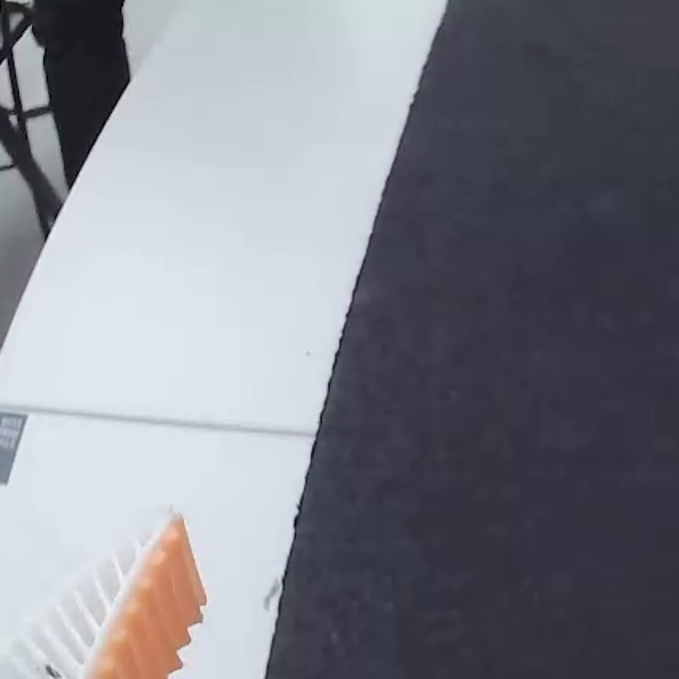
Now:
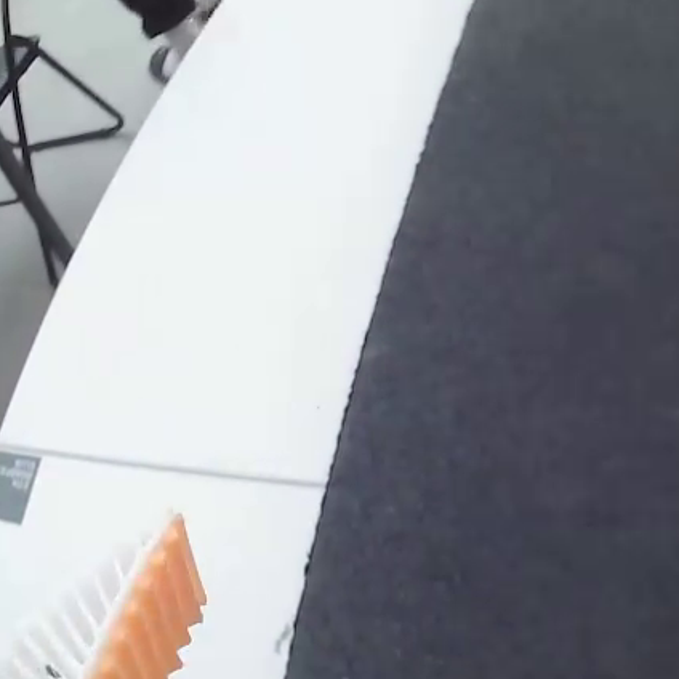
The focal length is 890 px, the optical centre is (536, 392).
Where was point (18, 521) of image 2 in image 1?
[4, 481]
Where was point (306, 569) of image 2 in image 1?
[295, 521]
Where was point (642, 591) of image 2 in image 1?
[645, 540]
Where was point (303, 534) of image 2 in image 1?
[292, 486]
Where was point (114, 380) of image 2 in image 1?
[101, 332]
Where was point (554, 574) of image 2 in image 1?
[553, 522]
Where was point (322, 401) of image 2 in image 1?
[312, 346]
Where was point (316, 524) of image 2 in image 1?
[305, 475]
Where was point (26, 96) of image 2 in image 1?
[19, 64]
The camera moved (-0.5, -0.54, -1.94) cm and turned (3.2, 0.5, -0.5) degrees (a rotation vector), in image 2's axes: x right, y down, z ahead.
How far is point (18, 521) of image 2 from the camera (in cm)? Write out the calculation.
Match in image 1: (4, 481)
Lens distortion: too large to triangulate
Estimated depth ≈ 45.3 cm
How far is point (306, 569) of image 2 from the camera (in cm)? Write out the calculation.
Match in image 1: (295, 521)
Lens distortion: too large to triangulate
Estimated depth ≈ 41.3 cm
